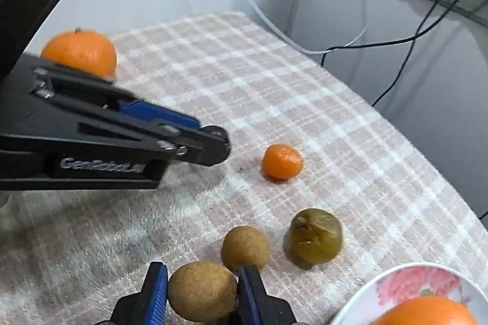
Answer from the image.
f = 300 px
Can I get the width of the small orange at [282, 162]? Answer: 3.1 cm
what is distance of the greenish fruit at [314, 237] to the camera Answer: 16.1 cm
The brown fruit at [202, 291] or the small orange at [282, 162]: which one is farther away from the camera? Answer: the small orange
